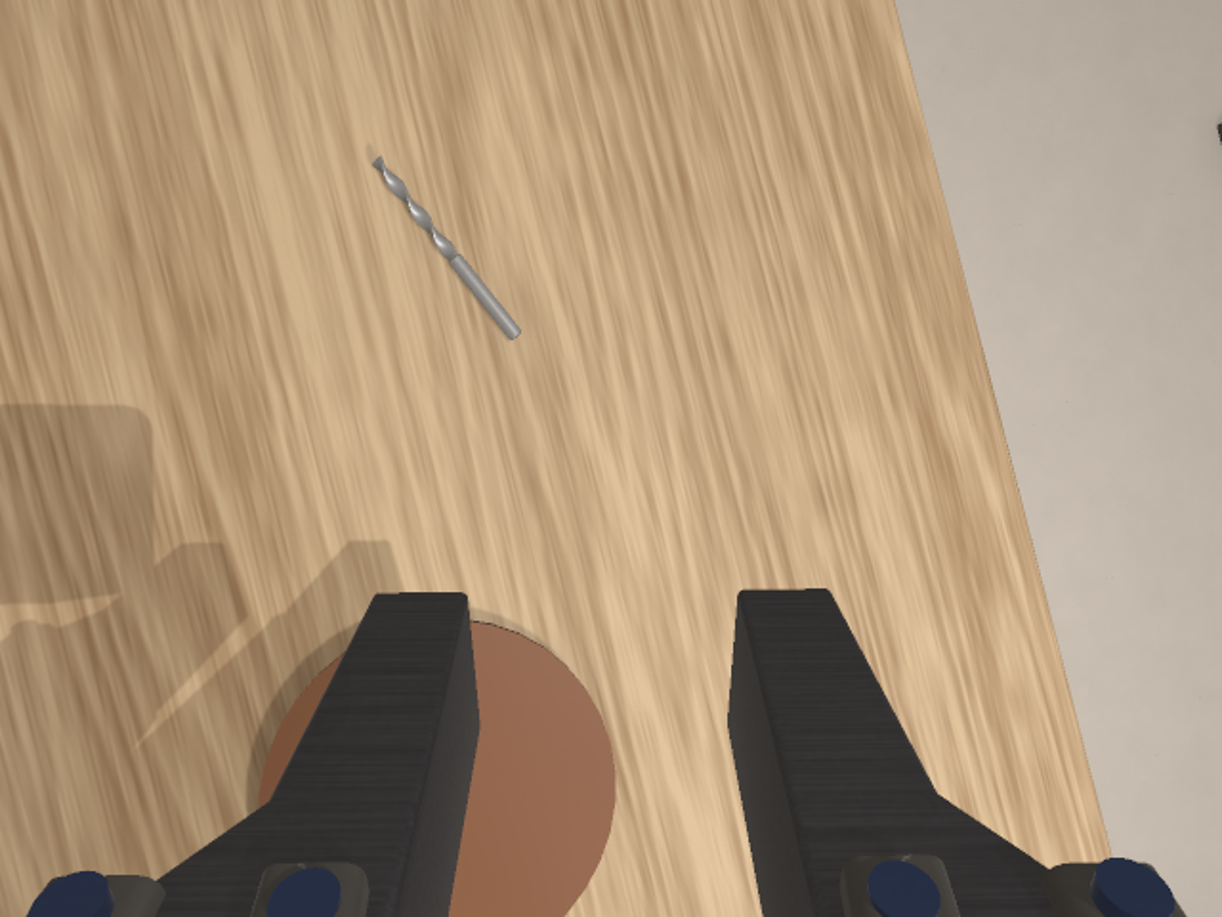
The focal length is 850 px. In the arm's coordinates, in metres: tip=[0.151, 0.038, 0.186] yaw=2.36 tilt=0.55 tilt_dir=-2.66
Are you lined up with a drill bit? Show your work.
Drill bit: at (451, 255)
Going straight down, the gripper lands at: (504, 563)
Offset right in the picture ≈ -0.015 m
Offset up in the picture ≈ 0.092 m
Picture right, in the arm's axes = (cos(yaw), sin(yaw)) = (cos(2.36), sin(2.36)) = (-0.710, 0.704)
Picture up, in the arm's axes = (-sin(yaw), cos(yaw)) = (-0.704, -0.710)
Move = offset right × picture right + offset up × picture up = -0.015 × (-0.710, 0.704) + 0.092 × (-0.704, -0.710) = (-0.054, -0.076) m
Target = tip + move = (0.151, 0.038) + (-0.054, -0.076) = (0.097, -0.038) m
Length of the move = √((-0.054)² + (-0.076)²) = 0.093 m
Lined up (within 0.02 m)? 0.093 ≥ 0.02, so no
